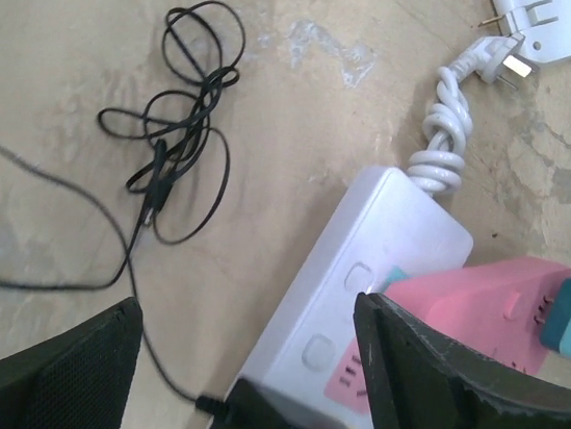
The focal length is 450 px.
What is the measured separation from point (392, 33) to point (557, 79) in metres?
0.12

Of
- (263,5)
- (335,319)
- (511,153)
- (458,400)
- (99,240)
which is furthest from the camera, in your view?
(511,153)

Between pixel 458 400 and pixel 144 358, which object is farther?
pixel 144 358

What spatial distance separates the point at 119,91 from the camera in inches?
10.18

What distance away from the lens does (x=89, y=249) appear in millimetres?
248

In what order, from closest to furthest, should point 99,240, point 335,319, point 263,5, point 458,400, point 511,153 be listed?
point 458,400 → point 335,319 → point 99,240 → point 263,5 → point 511,153

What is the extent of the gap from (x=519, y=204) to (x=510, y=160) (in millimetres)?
30

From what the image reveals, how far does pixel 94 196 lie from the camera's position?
251 mm

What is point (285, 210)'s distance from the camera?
0.887 feet

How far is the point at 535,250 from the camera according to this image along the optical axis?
29.9 centimetres

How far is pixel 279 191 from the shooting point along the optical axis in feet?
0.89

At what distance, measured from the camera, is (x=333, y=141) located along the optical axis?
0.28 m

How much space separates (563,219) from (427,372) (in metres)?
0.28

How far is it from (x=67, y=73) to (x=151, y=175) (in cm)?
7.5

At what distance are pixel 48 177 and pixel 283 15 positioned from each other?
6.70 inches

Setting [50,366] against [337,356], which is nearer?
[50,366]

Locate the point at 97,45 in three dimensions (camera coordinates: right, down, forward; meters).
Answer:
(-0.109, -0.098, 0.259)

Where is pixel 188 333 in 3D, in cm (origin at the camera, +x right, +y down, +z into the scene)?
(-5.6, 6.8, 25.4)

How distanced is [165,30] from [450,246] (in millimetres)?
207

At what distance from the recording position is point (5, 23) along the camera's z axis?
0.822 ft

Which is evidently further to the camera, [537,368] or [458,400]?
[537,368]

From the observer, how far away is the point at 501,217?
11.68 inches

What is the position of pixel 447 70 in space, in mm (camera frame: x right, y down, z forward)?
(99, -88, 277)
